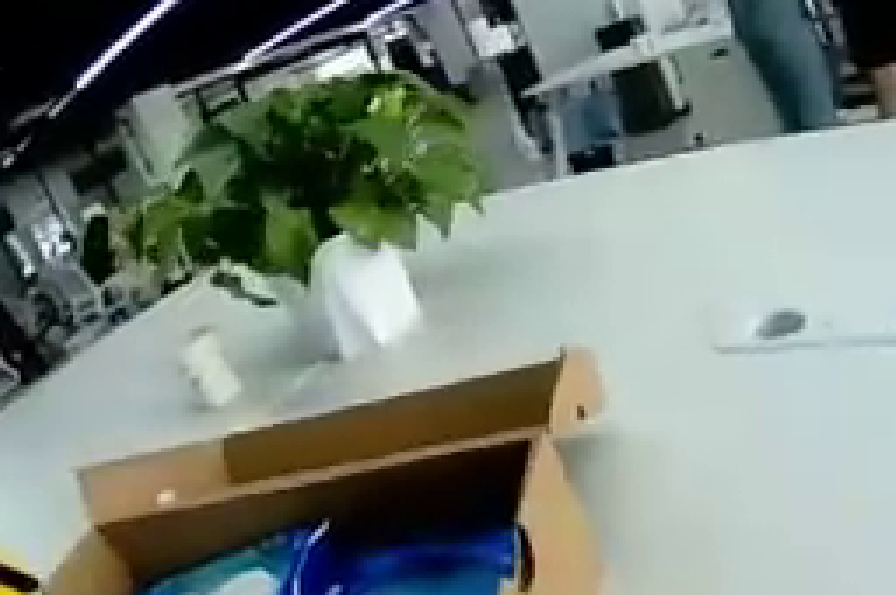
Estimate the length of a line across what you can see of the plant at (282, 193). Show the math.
True span ≈ 39.1 cm
Opposite edges: (123, 257), (468, 119)
Span in the image = sqrt((468 - 123)^2 + (257 - 119)^2) = 372 px
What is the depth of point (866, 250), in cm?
52.1
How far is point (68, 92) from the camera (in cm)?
535.9
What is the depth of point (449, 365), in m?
0.666
